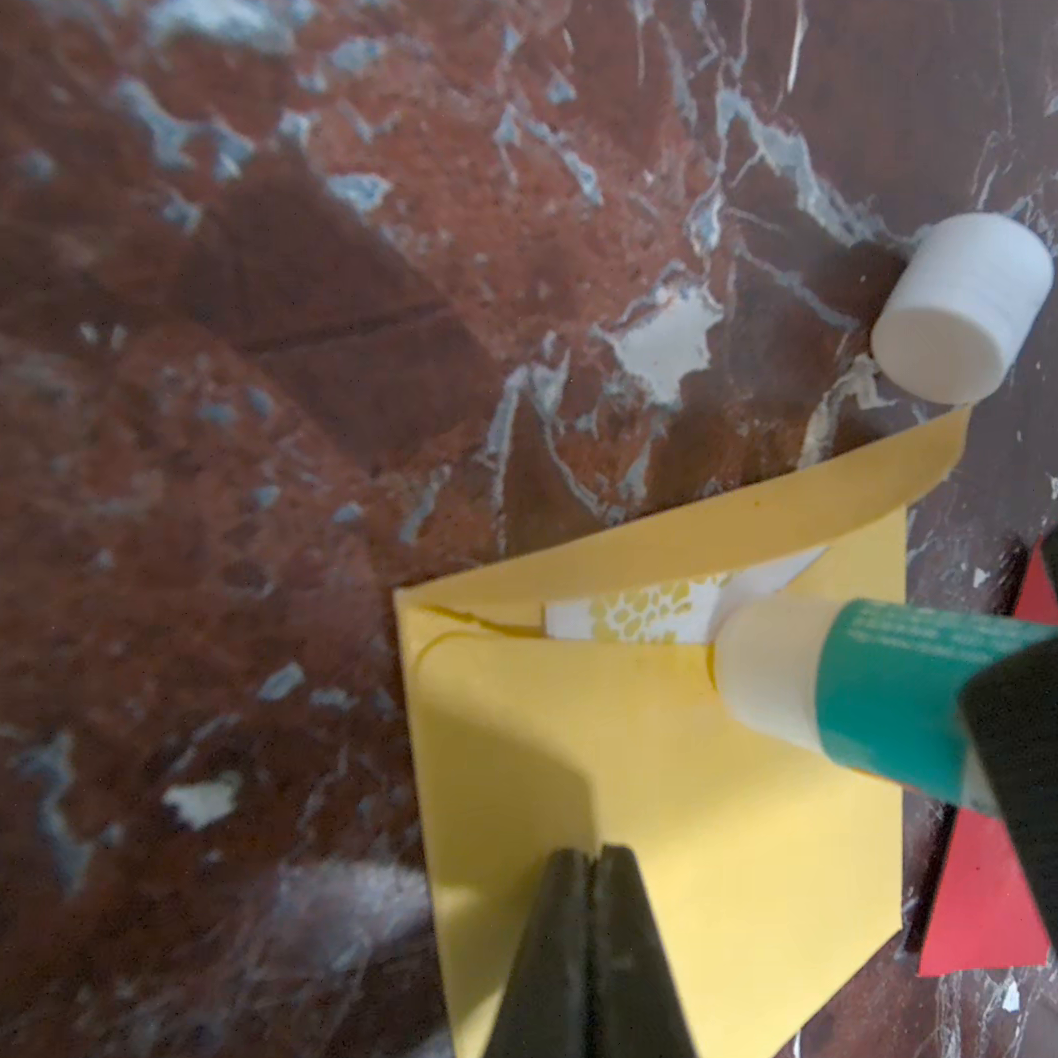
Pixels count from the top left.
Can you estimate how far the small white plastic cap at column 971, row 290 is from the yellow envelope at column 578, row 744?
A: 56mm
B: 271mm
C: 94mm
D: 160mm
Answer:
C
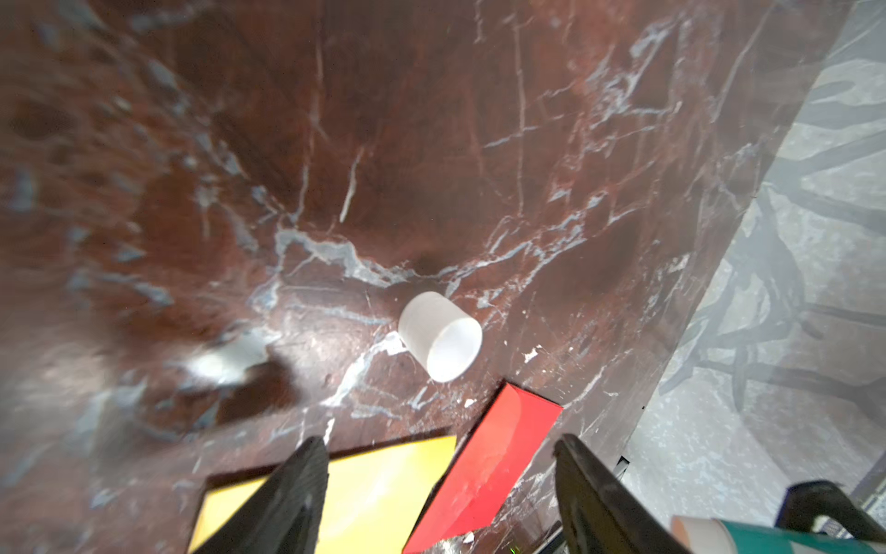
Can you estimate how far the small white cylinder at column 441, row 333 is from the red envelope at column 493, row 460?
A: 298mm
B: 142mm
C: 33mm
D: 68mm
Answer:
B
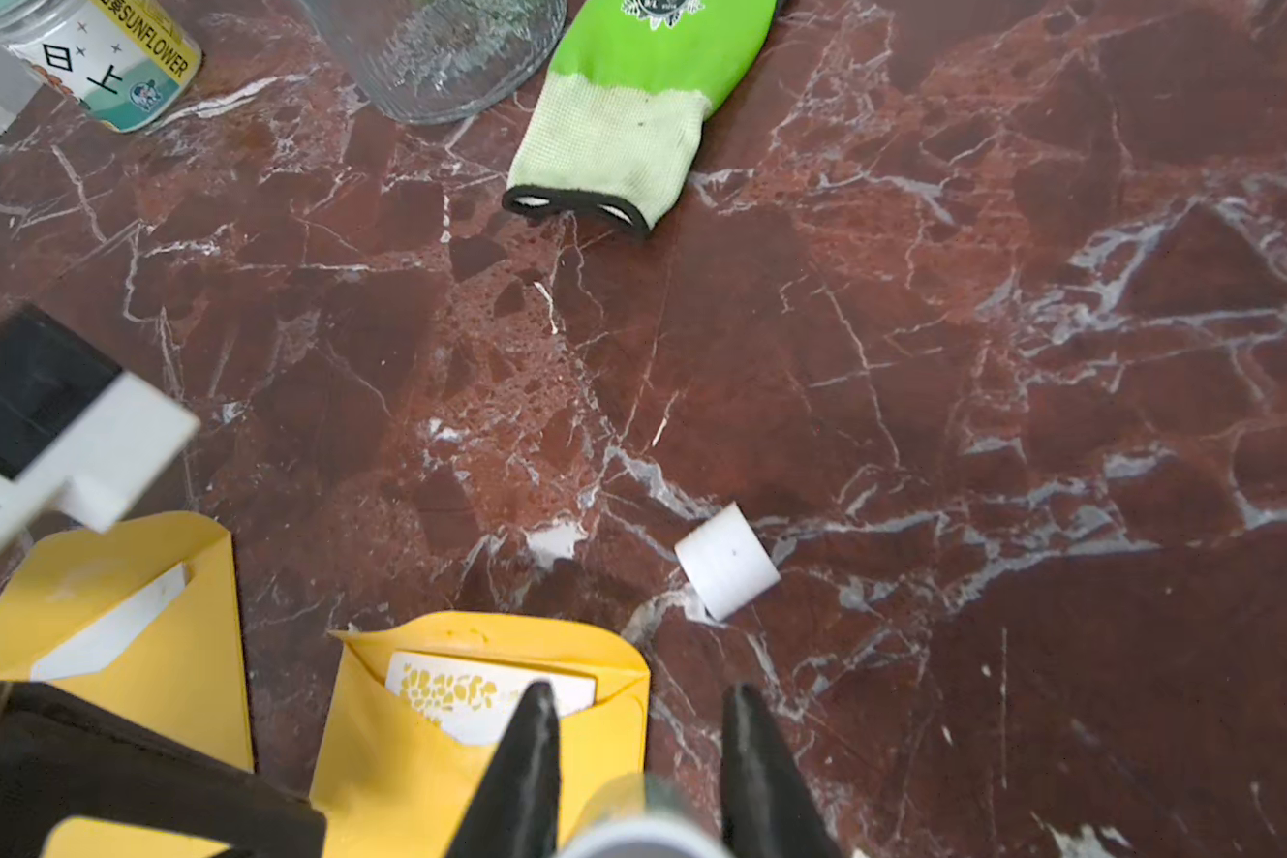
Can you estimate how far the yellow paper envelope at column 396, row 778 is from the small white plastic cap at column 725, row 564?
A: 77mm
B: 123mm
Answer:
B
